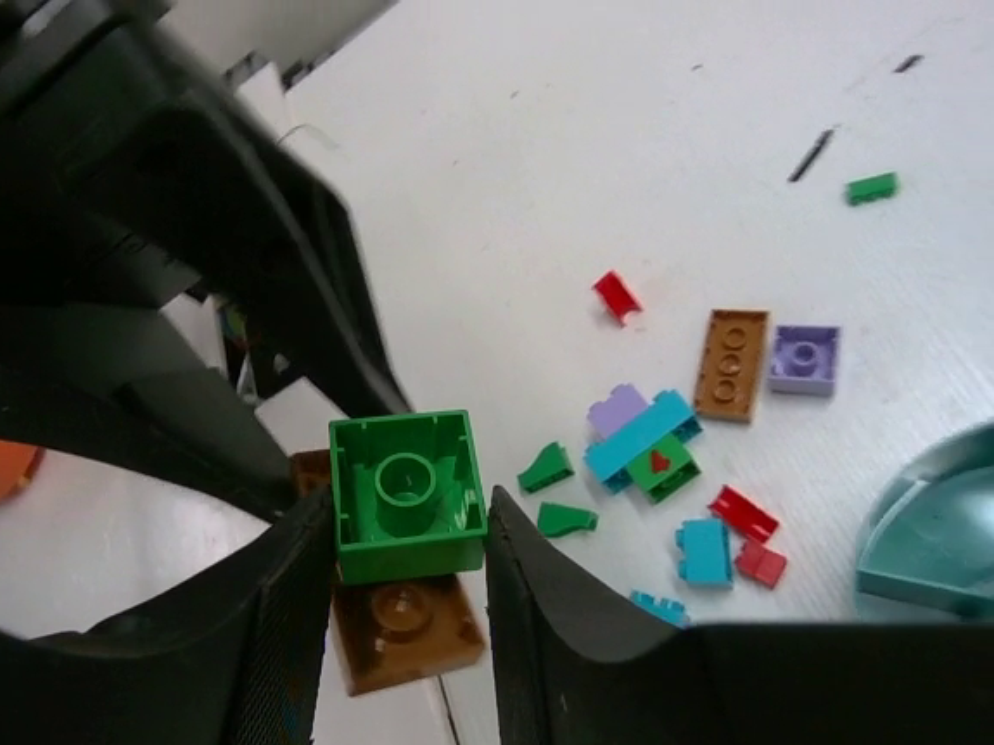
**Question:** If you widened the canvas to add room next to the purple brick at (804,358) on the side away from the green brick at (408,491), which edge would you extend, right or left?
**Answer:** right

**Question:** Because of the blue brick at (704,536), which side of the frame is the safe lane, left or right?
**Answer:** left

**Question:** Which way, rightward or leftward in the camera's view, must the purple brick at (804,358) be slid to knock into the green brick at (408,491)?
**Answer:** leftward

